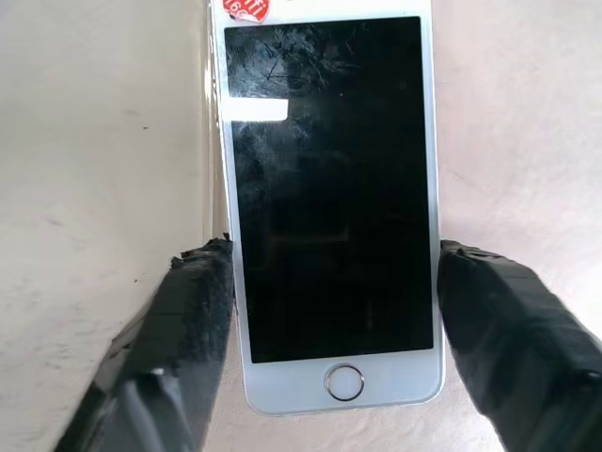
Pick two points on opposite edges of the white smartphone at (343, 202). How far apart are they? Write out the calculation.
Physical size ~ 5.2 cm
Edges: (227, 208), (437, 199)
Size in the image = sqrt((437 - 227)**2 + (208 - 199)**2) = 210 px
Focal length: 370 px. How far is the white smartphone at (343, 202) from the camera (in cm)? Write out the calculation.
Depth = focal length * physical size / size in the image = 370 * 5.2 / 210 = 9.2 cm
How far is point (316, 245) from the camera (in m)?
0.092
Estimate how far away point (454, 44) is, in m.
0.107
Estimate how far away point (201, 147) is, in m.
0.103
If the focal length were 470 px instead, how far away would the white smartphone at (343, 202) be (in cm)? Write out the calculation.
Depth = focal length * physical size / size in the image = 470 * 5.2 / 210 = 11.6 cm
